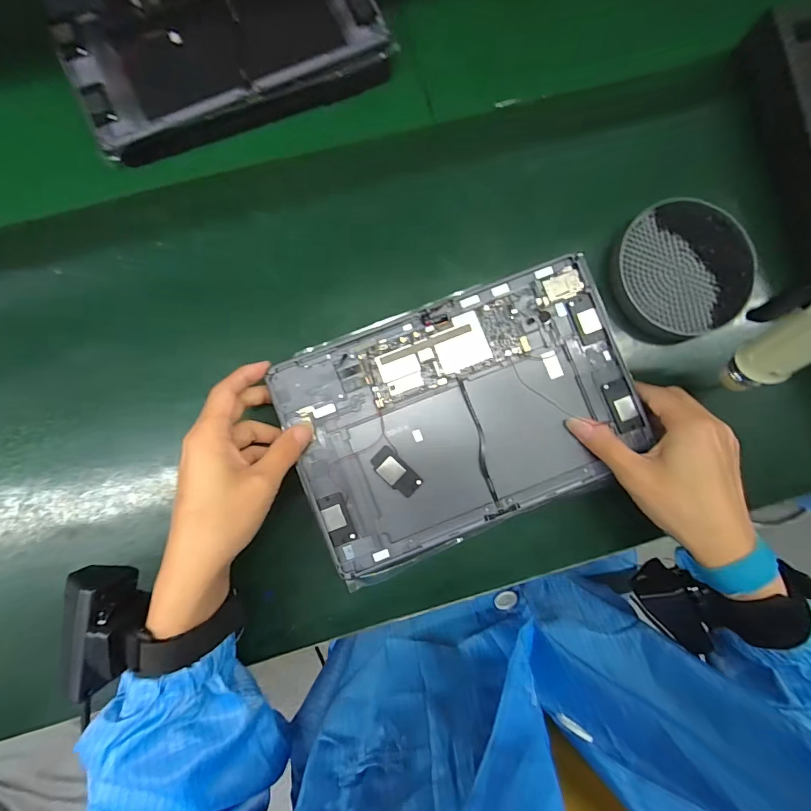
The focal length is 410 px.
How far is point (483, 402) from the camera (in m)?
0.300
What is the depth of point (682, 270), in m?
0.328
